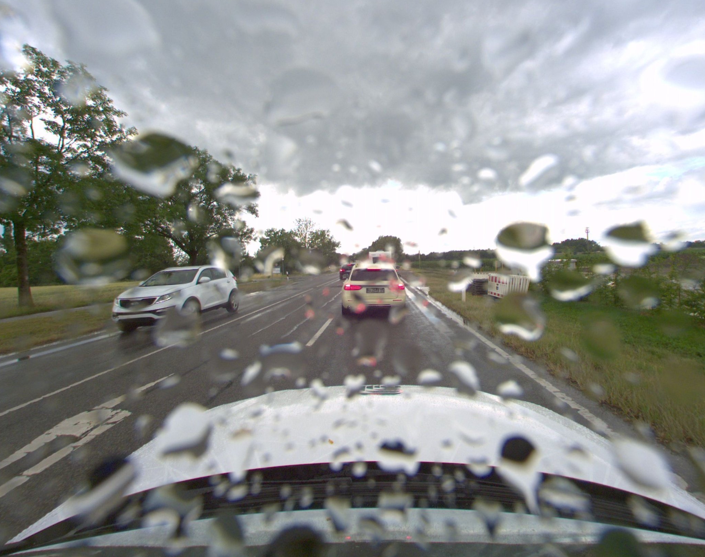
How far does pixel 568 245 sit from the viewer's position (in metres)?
12.6

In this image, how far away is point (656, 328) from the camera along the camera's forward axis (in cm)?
758

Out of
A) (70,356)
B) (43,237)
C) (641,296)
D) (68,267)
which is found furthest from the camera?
(68,267)

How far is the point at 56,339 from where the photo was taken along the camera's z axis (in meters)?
8.45

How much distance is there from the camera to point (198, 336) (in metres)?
7.59

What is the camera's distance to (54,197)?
14.7m

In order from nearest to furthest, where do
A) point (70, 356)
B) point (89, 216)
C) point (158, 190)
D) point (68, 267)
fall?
point (70, 356) → point (89, 216) → point (158, 190) → point (68, 267)

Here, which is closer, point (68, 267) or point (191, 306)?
point (191, 306)

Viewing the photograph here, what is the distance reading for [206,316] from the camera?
32.2ft

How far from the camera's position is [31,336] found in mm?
9636

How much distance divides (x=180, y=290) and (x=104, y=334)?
6.57 ft

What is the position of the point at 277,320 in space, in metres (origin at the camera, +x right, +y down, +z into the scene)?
(-1.99, 1.10, 9.15)

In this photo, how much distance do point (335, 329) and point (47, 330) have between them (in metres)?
9.10

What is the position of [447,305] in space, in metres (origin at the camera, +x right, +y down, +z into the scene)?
(3.14, 0.86, 10.86)

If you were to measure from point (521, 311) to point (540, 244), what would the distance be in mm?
5705

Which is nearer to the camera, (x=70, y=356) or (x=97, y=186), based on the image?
(x=70, y=356)

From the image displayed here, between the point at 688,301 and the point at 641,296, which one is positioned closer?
the point at 688,301

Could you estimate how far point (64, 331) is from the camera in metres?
10.1

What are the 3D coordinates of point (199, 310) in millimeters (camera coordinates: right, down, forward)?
(-4158, 833, 9384)

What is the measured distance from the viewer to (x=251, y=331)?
7800 mm

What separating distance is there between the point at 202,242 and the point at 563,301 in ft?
98.9

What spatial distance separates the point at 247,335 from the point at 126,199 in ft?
54.5

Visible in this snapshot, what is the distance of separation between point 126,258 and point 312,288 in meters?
71.8
